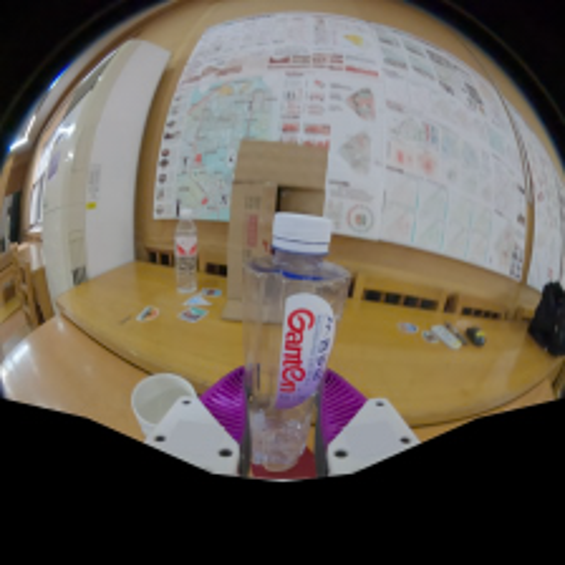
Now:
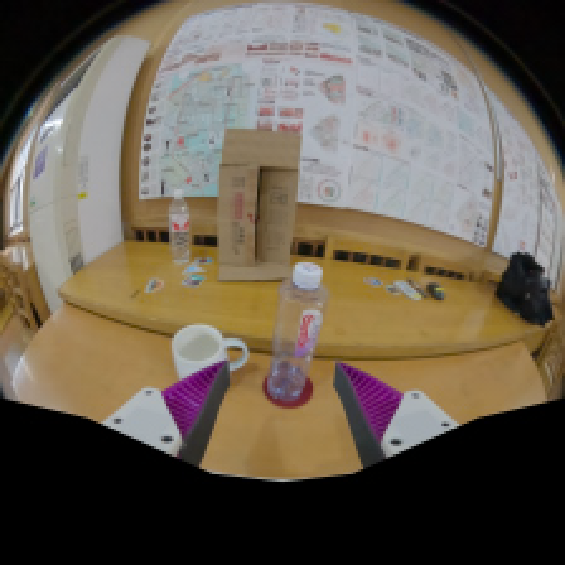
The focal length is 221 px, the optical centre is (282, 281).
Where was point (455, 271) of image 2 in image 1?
[491, 310]
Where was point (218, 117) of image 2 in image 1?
[238, 133]
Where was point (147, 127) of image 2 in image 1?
[165, 142]
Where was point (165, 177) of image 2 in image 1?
[180, 197]
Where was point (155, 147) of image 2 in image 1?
[172, 163]
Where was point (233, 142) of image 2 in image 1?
[248, 155]
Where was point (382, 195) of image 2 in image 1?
[419, 225]
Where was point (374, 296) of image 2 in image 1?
[410, 346]
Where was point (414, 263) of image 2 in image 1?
[452, 304]
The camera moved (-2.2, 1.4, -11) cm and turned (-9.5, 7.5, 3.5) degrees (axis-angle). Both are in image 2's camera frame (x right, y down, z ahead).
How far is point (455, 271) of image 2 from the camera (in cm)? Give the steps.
Same point in image 1: (491, 310)
Lens distortion: too large to triangulate
Depth by eye ≈ 82.3 cm
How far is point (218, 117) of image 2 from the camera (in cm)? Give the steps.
Same point in image 1: (238, 133)
Lens distortion: too large to triangulate
Depth by eye ≈ 61.2 cm
